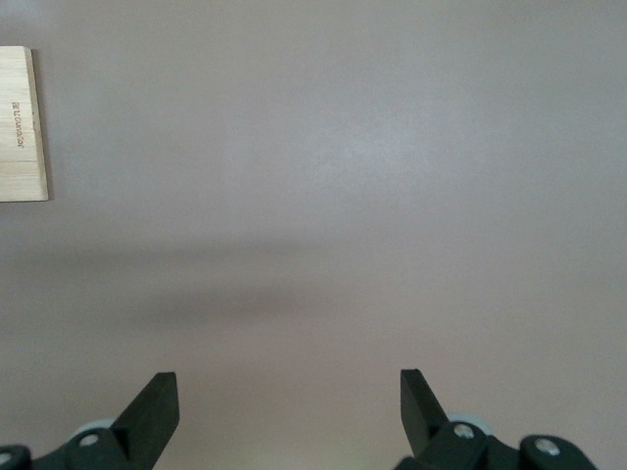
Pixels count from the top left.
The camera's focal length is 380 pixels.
depth from camera for the spot at (x=286, y=433)
(A) 54.2 inches
(B) 26.9 inches
B

What's the distance to the spot at (x=343, y=116) from the camera position?
(A) 23.9 inches
(B) 50.7 inches
(C) 11.3 inches
A

I need to know: is the spot at (x=99, y=56) over 30 inches from the camera?
(A) No
(B) Yes
A

How far away from the viewer does the spot at (x=204, y=65) sit?
(A) 6.7 inches
(B) 23.5 inches
(C) 12.6 inches
B

Range to the spot at (x=516, y=205)?
(A) 12.6 inches
(B) 48.4 inches
(C) 24.7 inches
(D) 6.4 inches
C

Depth to the spot at (x=603, y=62), please.
(A) 11.5 inches
(B) 5.7 inches
(C) 23.4 inches
(D) 2.8 inches
C

